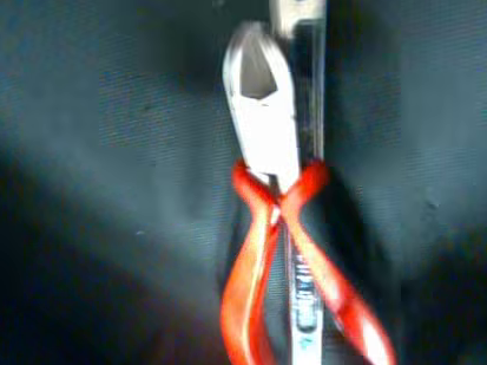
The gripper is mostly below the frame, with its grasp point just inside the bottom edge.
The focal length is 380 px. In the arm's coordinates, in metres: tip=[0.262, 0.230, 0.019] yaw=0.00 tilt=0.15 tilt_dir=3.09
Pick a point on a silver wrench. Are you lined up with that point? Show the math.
Silver wrench: pixel (311, 339)
Going straight down, the gripper lands at: (255, 305)
Error right in the picture ≈ 0.018 m
Error up in the picture ≈ -0.017 m
Picture right, in the arm's axes = (cos(yaw), sin(yaw)) = (cos(0.00), sin(0.00)) = (1.000, 0.000)
Picture up, in the arm's axes = (-sin(yaw), cos(yaw)) = (0.000, 1.000)
Move = error right × picture right + error up × picture up = 0.018 × (1.000, 0.000) + (-0.017) × (0.000, 1.000) = (0.018, -0.017) m
Target = tip + move = (0.262, 0.230) + (0.018, -0.017) = (0.280, 0.213) m
Distance to move = √(0.018² + (-0.017)²) = 0.025 m
Lined up (within 0.02 m)? 0.025 ≥ 0.02, so no
